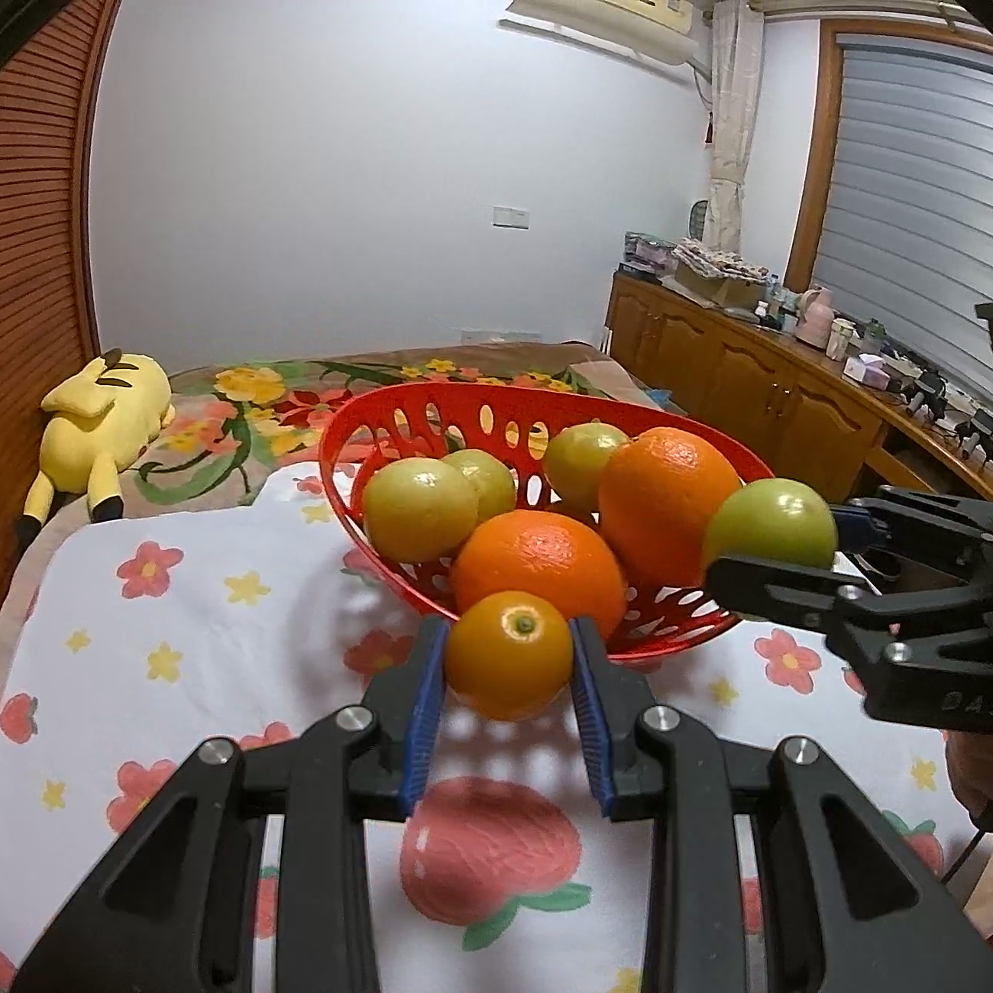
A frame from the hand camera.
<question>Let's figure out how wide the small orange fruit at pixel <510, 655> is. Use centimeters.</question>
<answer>around 3.1 centimeters</answer>
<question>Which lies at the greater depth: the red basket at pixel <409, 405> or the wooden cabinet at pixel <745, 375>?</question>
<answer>the wooden cabinet</answer>
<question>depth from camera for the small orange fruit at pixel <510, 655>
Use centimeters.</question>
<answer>around 10.0 centimeters</answer>
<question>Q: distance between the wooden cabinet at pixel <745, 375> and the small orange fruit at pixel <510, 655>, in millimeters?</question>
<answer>around 1757 millimeters</answer>
